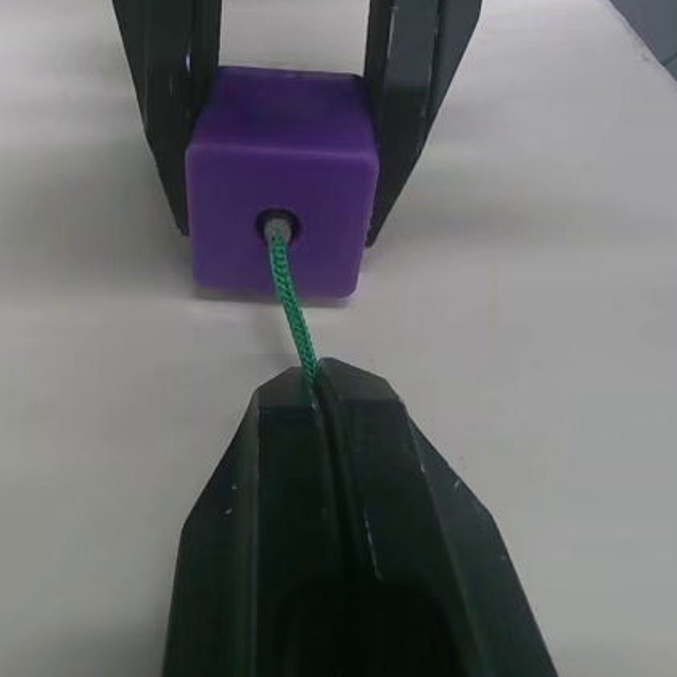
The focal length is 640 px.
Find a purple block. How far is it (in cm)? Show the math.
Location: (283, 139)
Endpoints: (187, 176), (373, 188)
Size in the image = √((373 − 187)² + (188 − 176)²) = 186 px
Physical size ≈ 2.9 cm
Depth = focal length × physical size ÷ size in the image = 640 × 2.9 ÷ 186 = 10.0 cm
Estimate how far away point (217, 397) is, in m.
0.105
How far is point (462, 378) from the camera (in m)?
0.108
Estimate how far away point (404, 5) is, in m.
0.099
